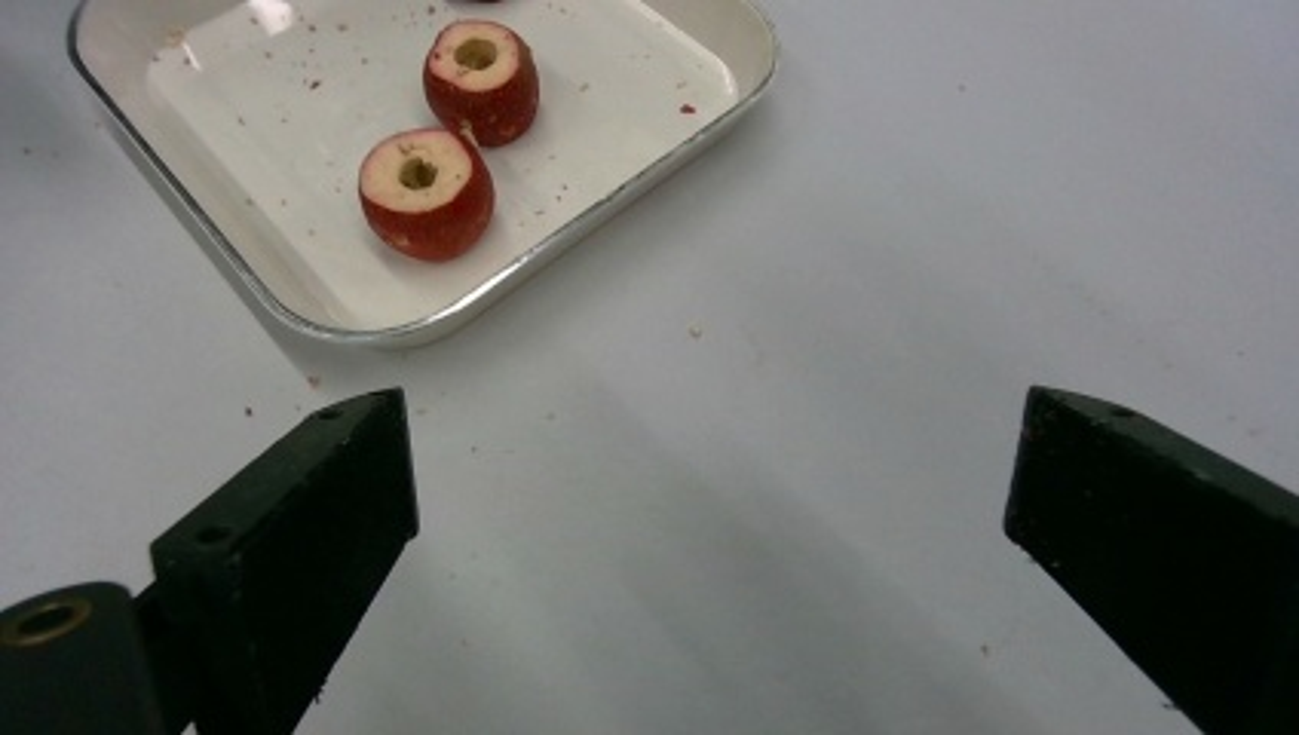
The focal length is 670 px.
Width-wise, the small cored fruit at pixel (427,188) comes in at 30 mm.
Judging by eye, the small cored fruit at pixel (427,188) is 151 mm from the camera.
